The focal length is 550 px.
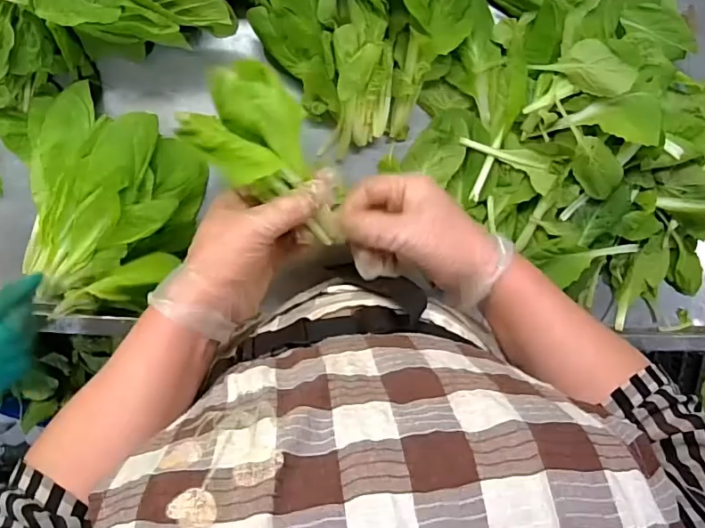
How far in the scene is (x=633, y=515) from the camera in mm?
192

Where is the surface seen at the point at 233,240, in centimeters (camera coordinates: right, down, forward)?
(-8.0, -1.6, 36.5)

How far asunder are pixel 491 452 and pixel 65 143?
44.0 centimetres

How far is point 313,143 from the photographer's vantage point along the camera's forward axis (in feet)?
1.66

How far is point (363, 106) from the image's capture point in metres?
0.46

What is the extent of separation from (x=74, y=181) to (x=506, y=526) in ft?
1.43

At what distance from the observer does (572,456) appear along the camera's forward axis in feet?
0.71

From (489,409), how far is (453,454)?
0.04 m

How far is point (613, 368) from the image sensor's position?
35.3 centimetres

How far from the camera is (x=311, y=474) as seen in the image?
0.22m

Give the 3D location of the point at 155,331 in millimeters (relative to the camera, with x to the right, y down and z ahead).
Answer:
(-132, 44, 348)

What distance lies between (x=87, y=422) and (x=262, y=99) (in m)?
0.24

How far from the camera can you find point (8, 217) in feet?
1.56

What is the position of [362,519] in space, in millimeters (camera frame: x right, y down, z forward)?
(6, 100, 198)

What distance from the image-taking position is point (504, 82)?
47.2 cm

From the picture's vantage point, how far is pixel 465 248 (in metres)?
0.39
